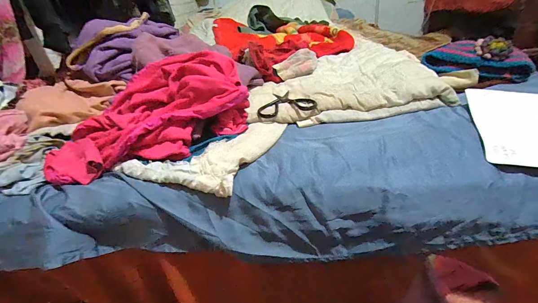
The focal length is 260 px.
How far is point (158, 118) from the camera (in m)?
0.441
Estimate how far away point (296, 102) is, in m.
0.605
